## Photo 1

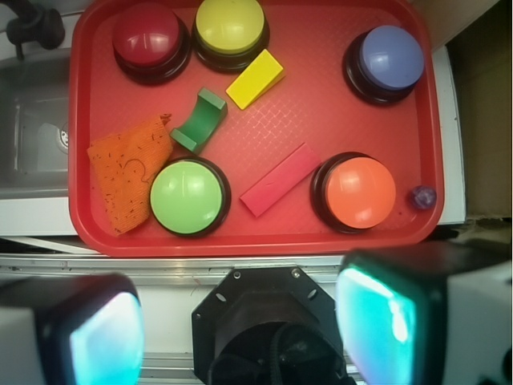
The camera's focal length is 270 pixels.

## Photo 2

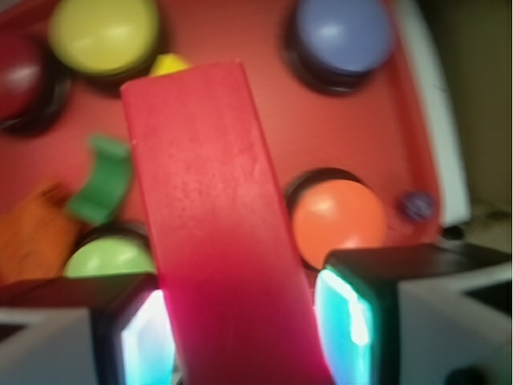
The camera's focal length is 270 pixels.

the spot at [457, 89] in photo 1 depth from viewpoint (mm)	306
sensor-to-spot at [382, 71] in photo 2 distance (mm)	224
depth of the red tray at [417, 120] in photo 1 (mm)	297
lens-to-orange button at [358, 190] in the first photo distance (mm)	258
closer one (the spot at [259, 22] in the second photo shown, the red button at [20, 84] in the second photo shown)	red button at [20, 84] in the second photo shown
